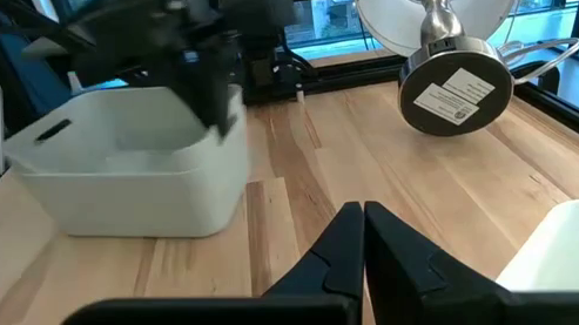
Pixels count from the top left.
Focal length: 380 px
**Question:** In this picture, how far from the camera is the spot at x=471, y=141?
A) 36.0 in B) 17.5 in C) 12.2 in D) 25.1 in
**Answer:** B) 17.5 in

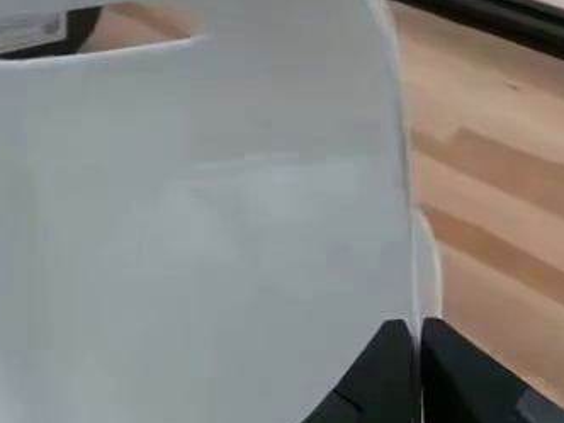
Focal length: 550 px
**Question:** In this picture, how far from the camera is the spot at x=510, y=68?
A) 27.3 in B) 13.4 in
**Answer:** B) 13.4 in

